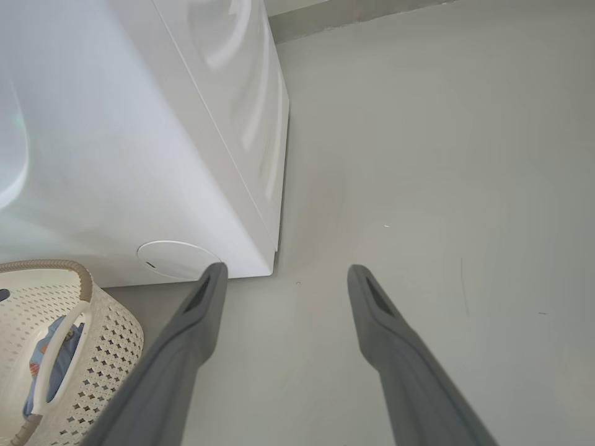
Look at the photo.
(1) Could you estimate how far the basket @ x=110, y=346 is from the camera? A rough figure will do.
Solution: around 334 mm
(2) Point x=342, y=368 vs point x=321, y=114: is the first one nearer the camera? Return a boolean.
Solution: true
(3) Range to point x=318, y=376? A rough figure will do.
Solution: around 332 mm
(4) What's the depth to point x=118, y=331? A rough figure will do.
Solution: around 348 mm
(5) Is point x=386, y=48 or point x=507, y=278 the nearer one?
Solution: point x=507, y=278
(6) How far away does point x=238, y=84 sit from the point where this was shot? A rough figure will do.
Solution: around 328 mm
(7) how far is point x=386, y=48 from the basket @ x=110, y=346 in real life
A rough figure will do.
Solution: around 751 mm
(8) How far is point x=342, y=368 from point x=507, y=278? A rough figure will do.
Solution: around 207 mm
